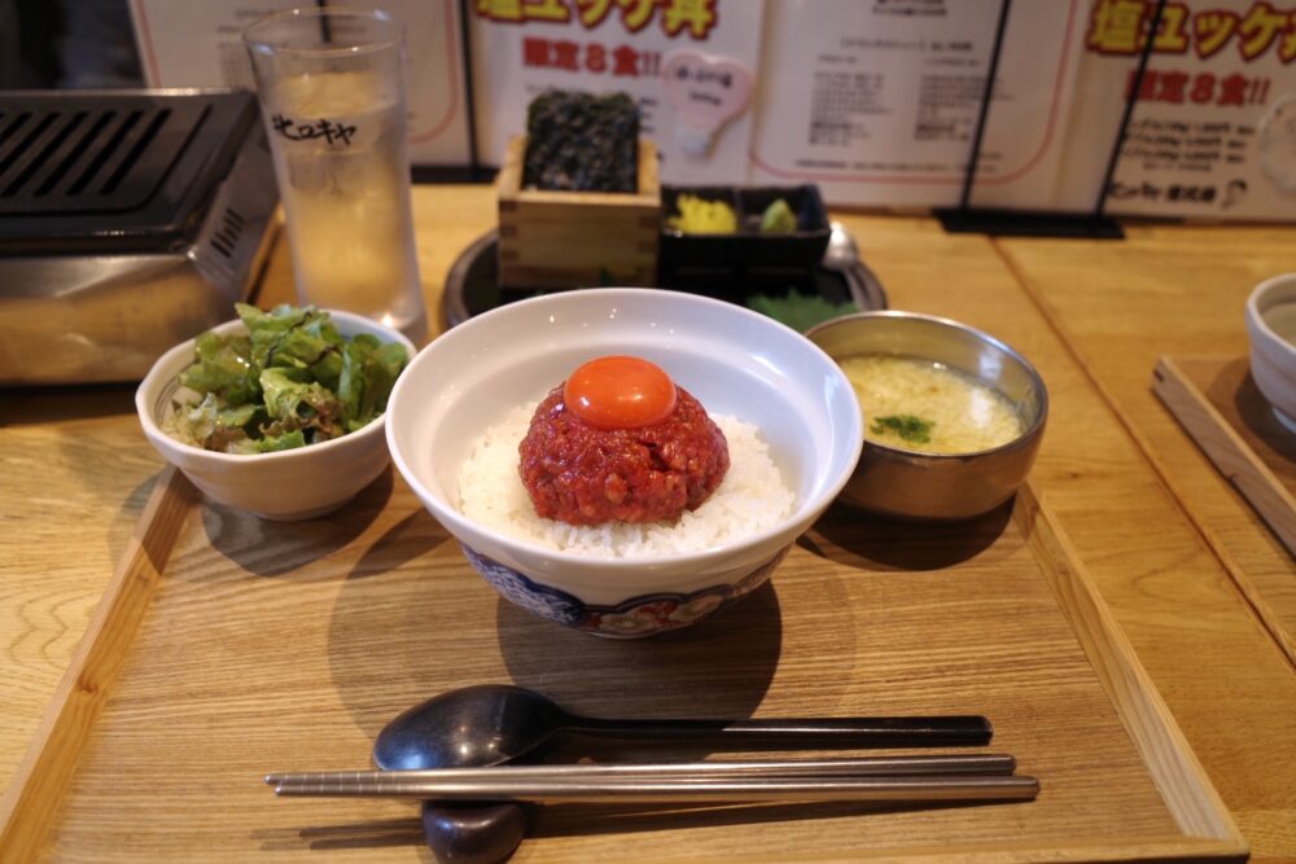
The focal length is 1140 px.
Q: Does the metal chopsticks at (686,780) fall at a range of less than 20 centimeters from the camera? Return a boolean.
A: false
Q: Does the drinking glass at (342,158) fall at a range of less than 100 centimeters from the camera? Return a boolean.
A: true
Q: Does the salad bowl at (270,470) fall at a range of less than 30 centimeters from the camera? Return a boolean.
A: false
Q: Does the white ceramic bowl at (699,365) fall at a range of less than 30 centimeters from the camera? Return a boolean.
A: false
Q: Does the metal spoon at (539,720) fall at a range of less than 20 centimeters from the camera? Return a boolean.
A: false
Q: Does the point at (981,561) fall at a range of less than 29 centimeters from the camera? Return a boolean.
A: false
